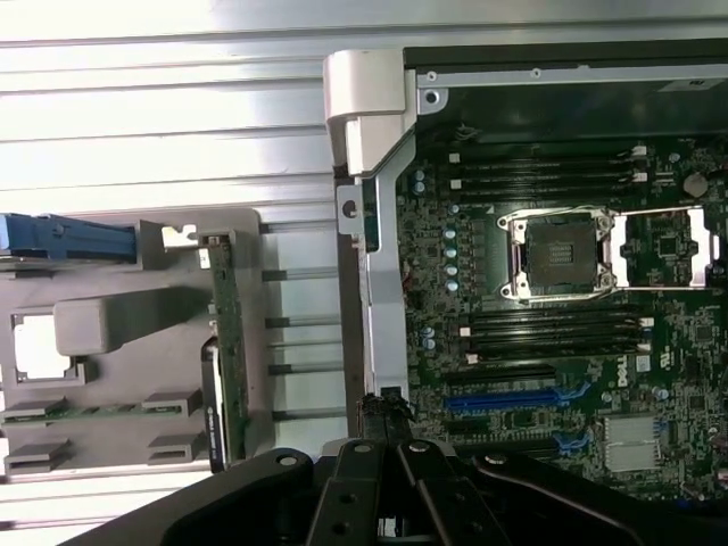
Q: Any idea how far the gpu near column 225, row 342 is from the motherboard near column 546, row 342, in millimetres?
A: 249 millimetres
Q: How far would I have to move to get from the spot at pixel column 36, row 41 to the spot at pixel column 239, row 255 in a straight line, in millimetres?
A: 250 millimetres
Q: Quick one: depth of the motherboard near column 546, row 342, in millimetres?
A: 363 millimetres
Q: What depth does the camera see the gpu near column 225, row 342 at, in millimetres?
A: 303 millimetres
